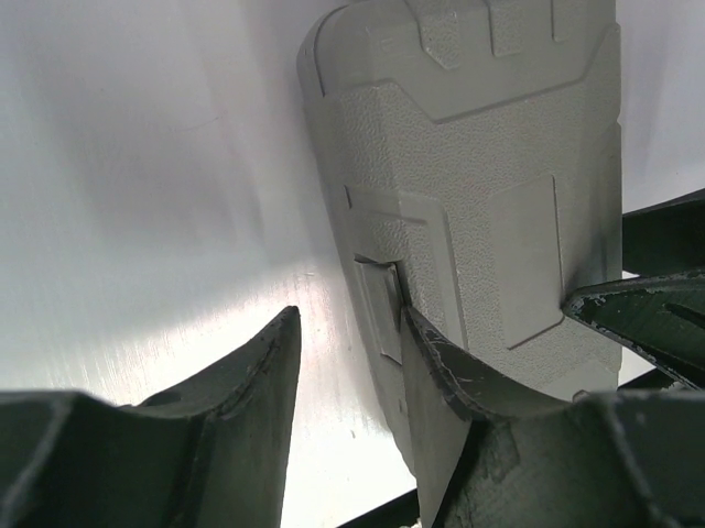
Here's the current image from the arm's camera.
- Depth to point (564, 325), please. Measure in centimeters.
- Roughly 18.1 centimeters.
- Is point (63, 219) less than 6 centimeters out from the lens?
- No.
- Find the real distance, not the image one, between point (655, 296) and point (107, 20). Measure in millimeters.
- Around 206 millimeters, point to point.
